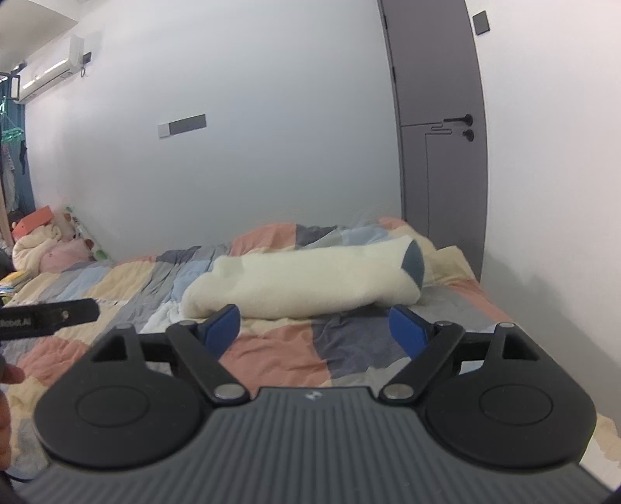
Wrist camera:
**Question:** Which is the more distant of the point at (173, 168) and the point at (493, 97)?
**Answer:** the point at (173, 168)

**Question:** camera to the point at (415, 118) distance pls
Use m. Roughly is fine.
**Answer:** 1.6 m

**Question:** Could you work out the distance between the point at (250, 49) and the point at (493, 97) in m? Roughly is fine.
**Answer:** 1.5 m

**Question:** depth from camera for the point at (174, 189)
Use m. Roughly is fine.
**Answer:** 1.8 m

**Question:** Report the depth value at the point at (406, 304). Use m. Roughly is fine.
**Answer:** 0.5 m

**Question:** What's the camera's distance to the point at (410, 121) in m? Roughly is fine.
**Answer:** 1.7 m

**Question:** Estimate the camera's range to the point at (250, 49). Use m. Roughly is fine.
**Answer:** 1.6 m

